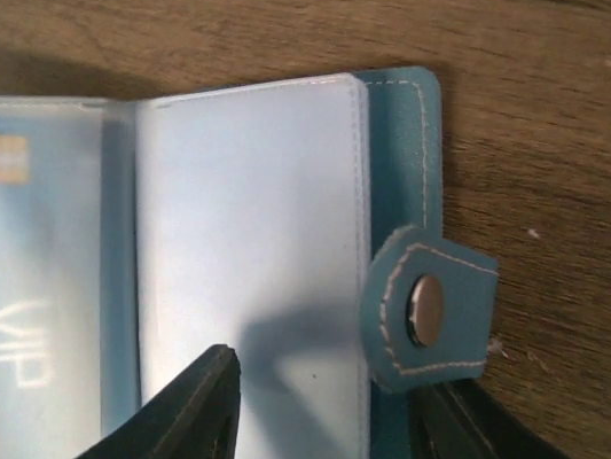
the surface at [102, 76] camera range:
12.6 centimetres
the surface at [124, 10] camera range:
12.3 centimetres
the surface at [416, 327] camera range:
7.0 centimetres
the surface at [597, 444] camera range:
9.0 centimetres
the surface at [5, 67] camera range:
13.9 centimetres
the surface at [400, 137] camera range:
9.1 centimetres
